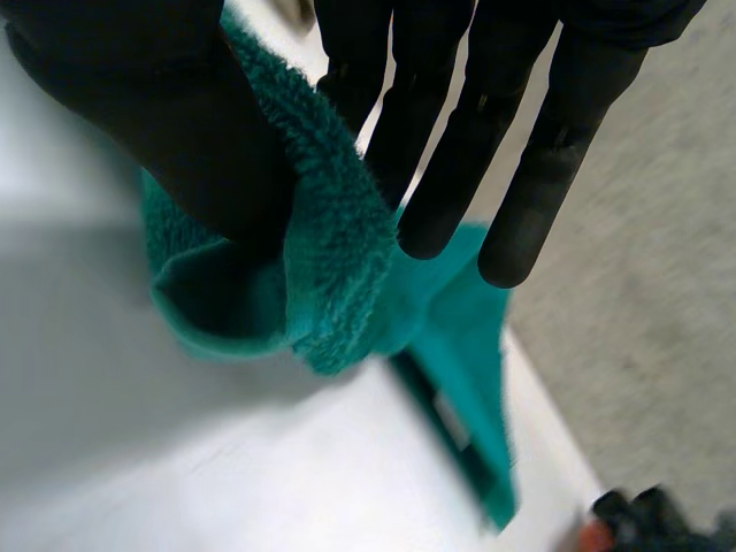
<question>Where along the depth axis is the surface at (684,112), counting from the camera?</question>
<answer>20.2 in</answer>
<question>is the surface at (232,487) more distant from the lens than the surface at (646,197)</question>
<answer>no</answer>
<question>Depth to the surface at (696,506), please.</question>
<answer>20.6 in</answer>
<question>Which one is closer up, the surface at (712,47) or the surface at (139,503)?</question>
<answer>the surface at (139,503)</answer>
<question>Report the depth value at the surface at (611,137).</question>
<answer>21.5 in</answer>
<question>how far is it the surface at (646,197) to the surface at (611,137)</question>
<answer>3.3 in</answer>
